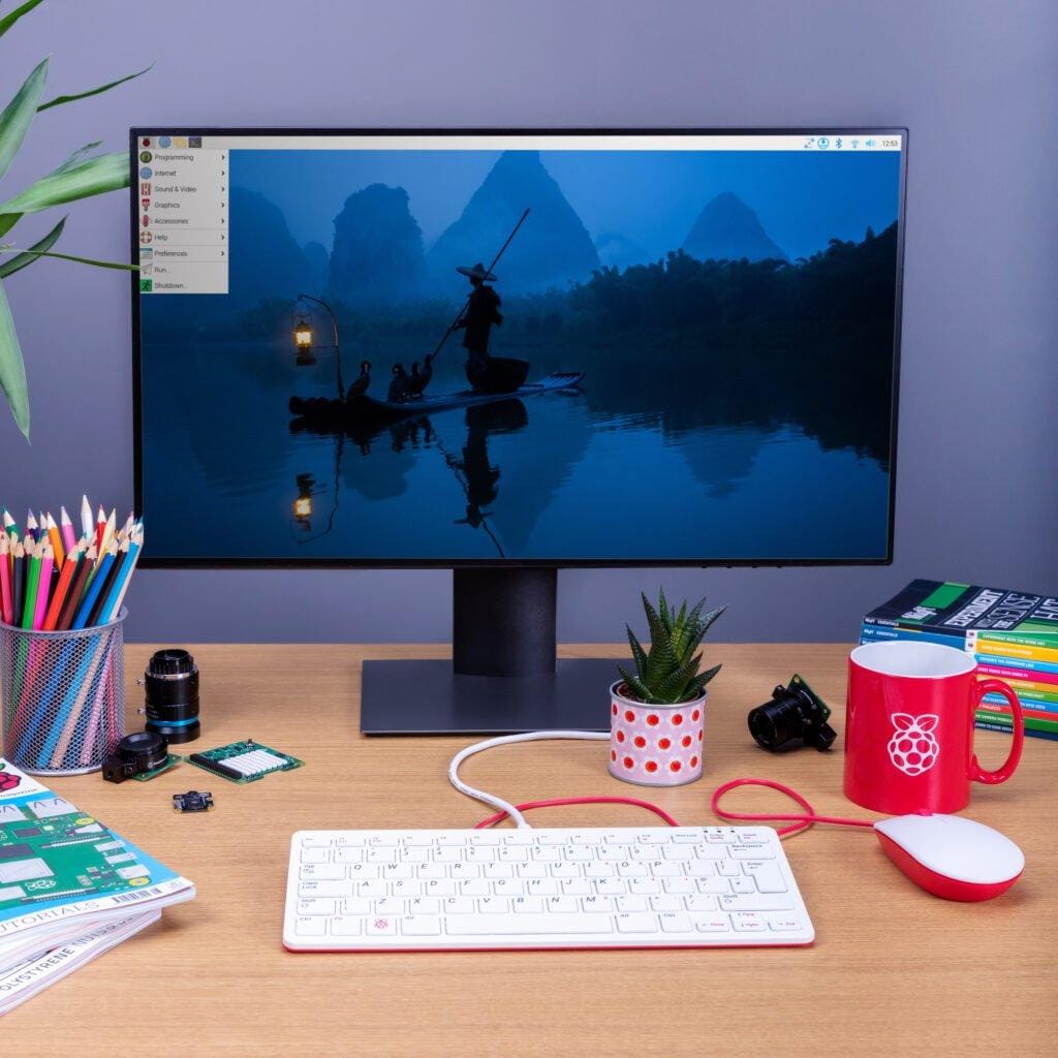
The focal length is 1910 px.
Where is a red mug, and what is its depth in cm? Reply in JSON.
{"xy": [918, 727], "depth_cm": 117.0}
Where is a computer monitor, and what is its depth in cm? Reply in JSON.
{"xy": [517, 366], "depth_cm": 132.8}
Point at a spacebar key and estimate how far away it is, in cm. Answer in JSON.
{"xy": [525, 925], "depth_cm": 103.3}
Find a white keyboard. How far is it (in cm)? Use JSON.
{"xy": [540, 890], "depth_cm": 106.3}
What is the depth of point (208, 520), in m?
1.336
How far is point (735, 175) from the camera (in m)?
1.321
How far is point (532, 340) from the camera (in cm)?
132.8
